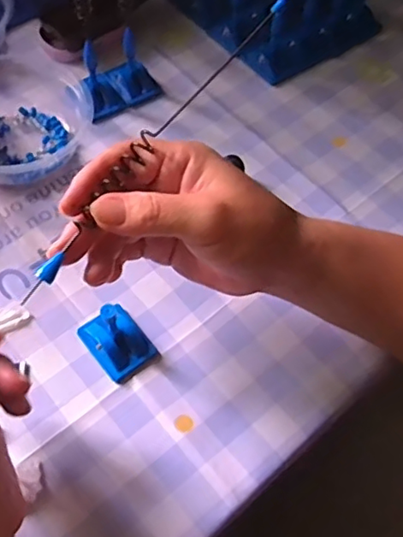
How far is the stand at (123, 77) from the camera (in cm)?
47.7
